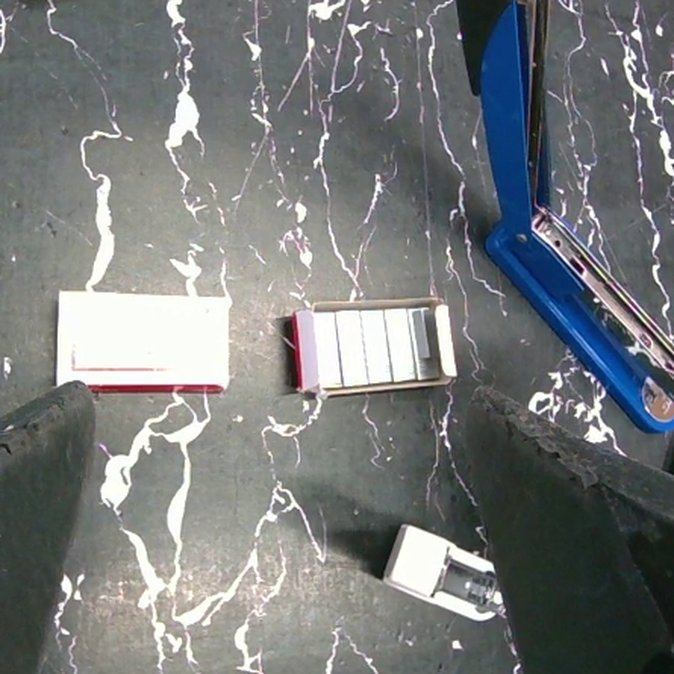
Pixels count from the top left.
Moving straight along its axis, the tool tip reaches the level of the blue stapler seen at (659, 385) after 113 mm.
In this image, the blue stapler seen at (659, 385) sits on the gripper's right.
